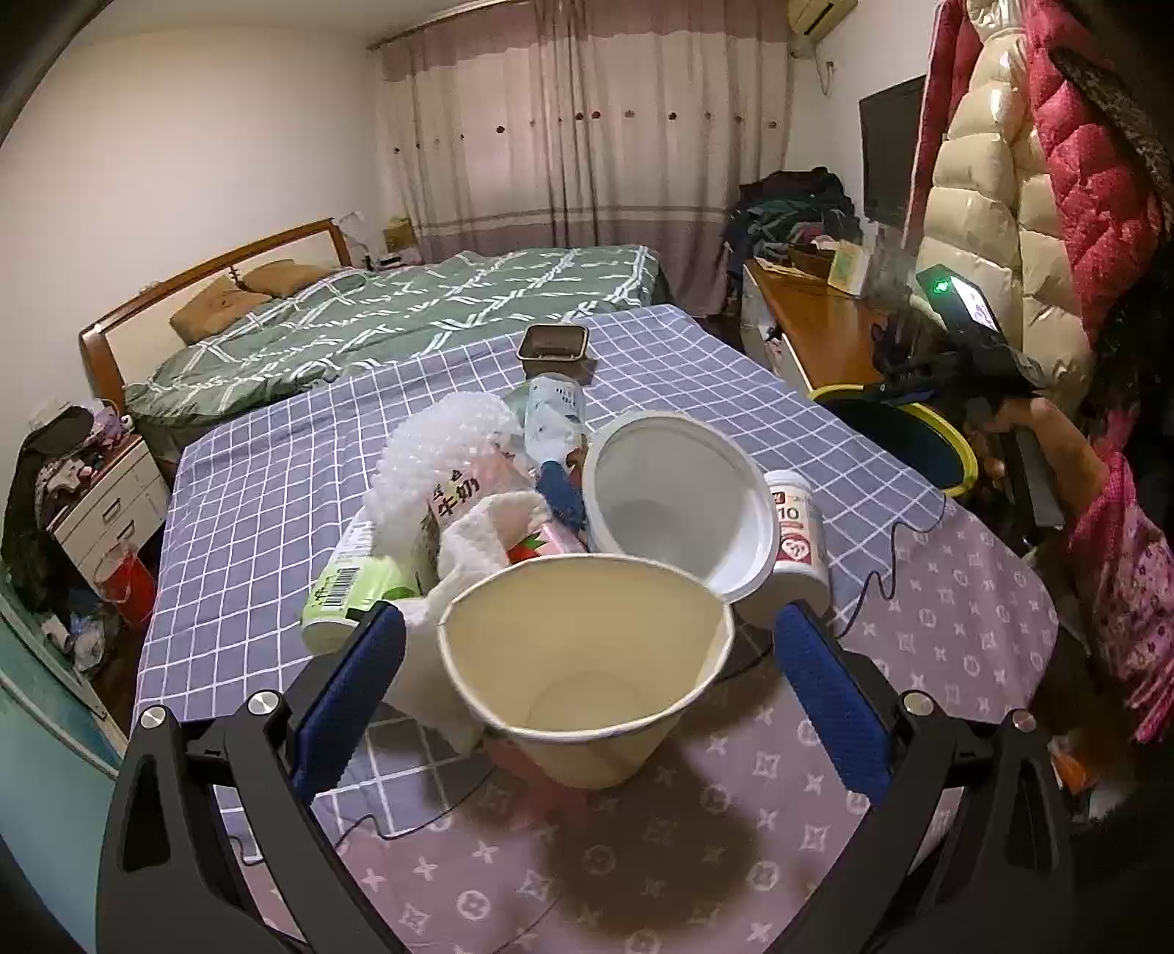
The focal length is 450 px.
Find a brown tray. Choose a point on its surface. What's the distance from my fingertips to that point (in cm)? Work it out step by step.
Where the fingertips would meet: pixel (581, 602), depth ≈ 13.1 cm
Brown tray: pixel (553, 344), depth ≈ 45.4 cm
Ahead = object depth − fingertip depth = 45.4 − 13.1 = 32.3 cm
Right of the fingertips ≈ -3.0 cm
Down from the fingertips ≈ -18.0 cm
Distance = √(ahead² + right² + down²) = √(32.3² + (-3.0)² + (-18.0)²) = 37.1 cm
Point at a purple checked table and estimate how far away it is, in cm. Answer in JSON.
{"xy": [279, 469], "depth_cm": 35.9}
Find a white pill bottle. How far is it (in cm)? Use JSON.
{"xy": [797, 528], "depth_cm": 19.8}
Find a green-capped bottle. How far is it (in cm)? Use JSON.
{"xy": [344, 588], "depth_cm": 17.3}
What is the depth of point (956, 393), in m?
0.260
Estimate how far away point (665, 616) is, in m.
0.143
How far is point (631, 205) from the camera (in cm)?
256.6
